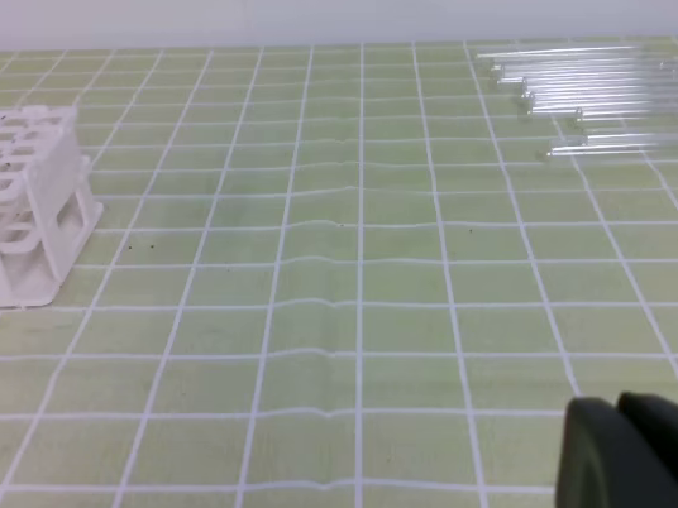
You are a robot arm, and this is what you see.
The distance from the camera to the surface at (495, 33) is 0.73 m.
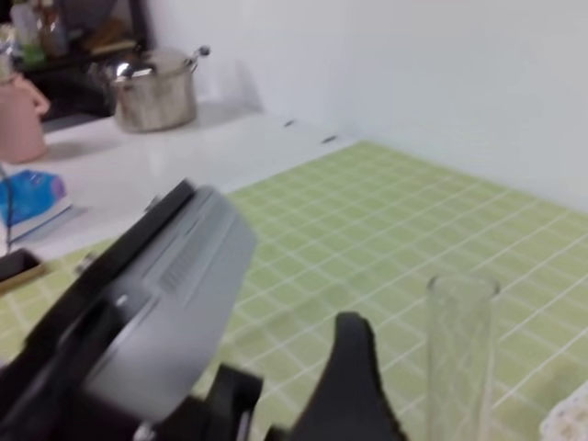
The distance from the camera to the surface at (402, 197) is 0.85 m.
